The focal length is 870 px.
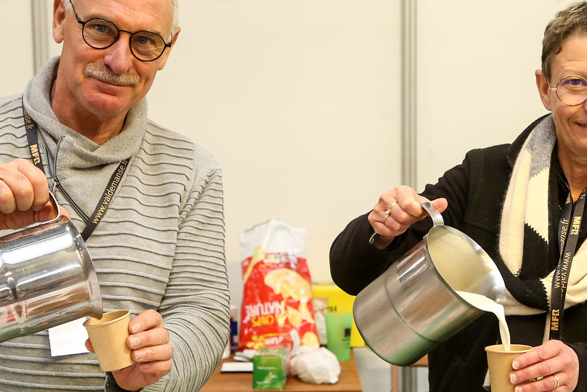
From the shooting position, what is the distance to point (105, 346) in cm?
134

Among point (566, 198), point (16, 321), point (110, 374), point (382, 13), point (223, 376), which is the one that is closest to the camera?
point (16, 321)

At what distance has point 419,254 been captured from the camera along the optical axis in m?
1.41

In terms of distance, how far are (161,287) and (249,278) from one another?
1.35 m

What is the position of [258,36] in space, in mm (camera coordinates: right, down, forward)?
(-135, -633, 3531)

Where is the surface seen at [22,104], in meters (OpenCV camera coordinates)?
(-0.55, -0.18, 1.83)

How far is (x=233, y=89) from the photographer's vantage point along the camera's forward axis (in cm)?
355

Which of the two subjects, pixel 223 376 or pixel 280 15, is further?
pixel 280 15

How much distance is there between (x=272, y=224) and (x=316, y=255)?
1.21 ft

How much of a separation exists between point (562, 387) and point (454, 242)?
12.2 inches

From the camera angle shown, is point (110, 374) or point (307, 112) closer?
point (110, 374)

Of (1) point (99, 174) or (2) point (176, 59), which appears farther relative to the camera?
(2) point (176, 59)

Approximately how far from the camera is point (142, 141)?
1860 millimetres

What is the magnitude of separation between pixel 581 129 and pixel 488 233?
295 mm

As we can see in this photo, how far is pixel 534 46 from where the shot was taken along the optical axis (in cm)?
343

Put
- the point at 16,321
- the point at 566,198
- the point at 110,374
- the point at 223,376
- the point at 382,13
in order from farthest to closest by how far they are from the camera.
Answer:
the point at 382,13 → the point at 223,376 → the point at 566,198 → the point at 110,374 → the point at 16,321

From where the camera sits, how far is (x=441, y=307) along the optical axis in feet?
4.53

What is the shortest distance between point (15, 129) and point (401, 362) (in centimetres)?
91

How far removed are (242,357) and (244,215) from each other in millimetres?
690

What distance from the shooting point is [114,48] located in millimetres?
1681

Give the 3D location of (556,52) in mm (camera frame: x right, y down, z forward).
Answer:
(540, -296, 1774)

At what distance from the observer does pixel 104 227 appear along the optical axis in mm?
1730

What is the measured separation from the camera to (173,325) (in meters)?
1.65
